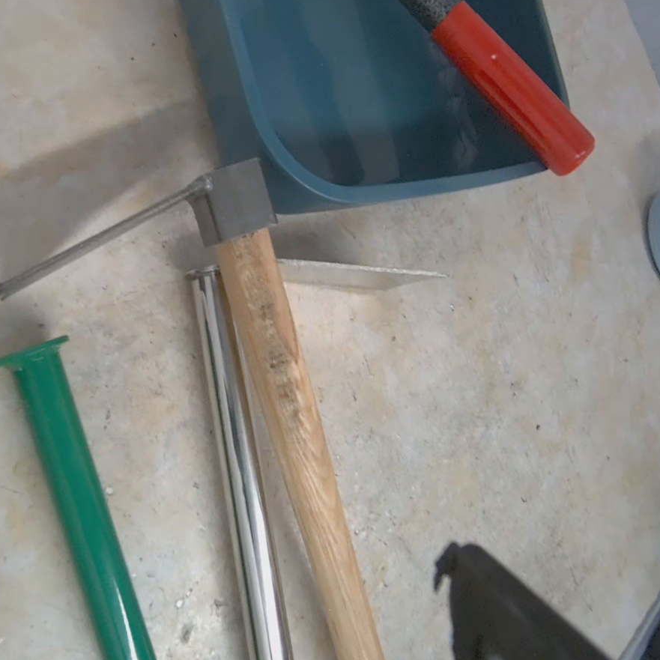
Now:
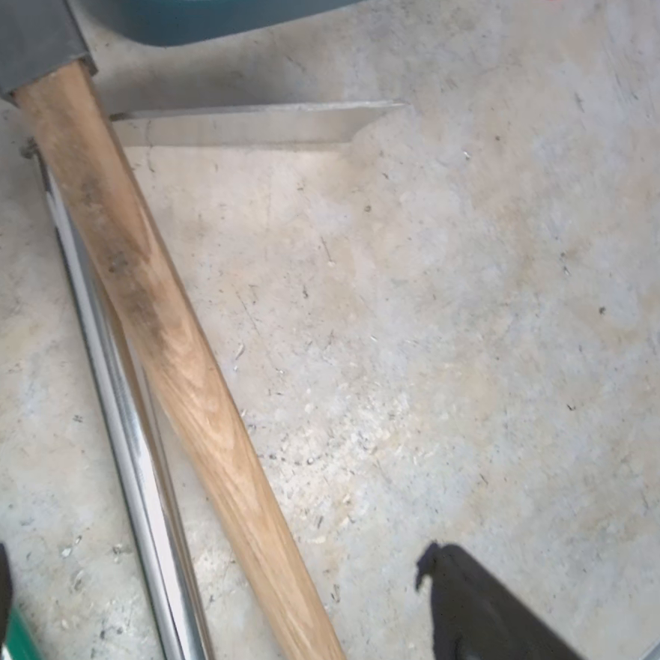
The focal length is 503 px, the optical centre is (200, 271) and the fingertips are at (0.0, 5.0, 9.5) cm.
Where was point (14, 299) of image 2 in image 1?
[158, 383]
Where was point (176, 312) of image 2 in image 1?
[309, 400]
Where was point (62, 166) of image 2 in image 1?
[250, 292]
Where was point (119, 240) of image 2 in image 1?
[281, 346]
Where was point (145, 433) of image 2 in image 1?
[260, 496]
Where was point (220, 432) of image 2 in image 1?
[328, 493]
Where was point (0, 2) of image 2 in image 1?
[232, 186]
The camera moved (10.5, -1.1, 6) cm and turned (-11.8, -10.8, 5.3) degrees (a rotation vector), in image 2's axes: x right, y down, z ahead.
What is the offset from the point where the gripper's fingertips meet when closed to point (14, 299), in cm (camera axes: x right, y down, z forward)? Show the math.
Same point in image 1: (158, 383)
Lens distortion: small
Without the rotation = (158, 383) rotated by (11.8, 10.8, -5.3) degrees = (259, 277)
Disparity in x = 259 - 14 = 245 px
Pixels from centre = 259 - 200 = 59 px
Depth = (focal length × move right - pixels from centre × move ahead) / disparity = (503 × 10.5 - 59 × 6) / 245 = (5281.5 - 354) / 245 = 4927.5 / 245 = 20.1 cm
Right of the camera = (x - centre x) × depth / focal length = (14 - 200) × 20.1 / 503 = -7.4 cm
Down from the camera = (y - centre y) × depth / focal length = (299 - 271) × 20.1 / 503 = 1.1 cm
Offset = (right, down, depth) - fingertips = (-7.4, 1.1, 20.1) - (0.0, 5.0, 9.5) = (-7.4, -3.9, 10.6) cm
Between the fingers? no
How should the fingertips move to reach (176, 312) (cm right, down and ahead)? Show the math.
Same point in image 1: (309, 400)
Lens distortion: small
Without the rotation = (309, 400) rotated by (11.8, 10.8, -5.3) degrees = (416, 283)
Disparity in x = 416 - 176 = 240 px
Pixels from centre = 416 - 200 = 216 px
Depth = (focal length × move right - pixels from centre × move ahead) / disparity = (503 × 10.5 - 216 × 6) / 240 = (5281.5 - 1296) / 240 = 3985.5 / 240 = 16.6 cm
Right of the camera ≈ -0.8 cm
Down from the camera ≈ 1.2 cm
Offset = (right, down, depth) - fingertips = (-0.8, 1.2, 16.6) - (0.0, 5.0, 9.5) = (-0.8, -3.8, 7.1) cm
Between the fingers? no
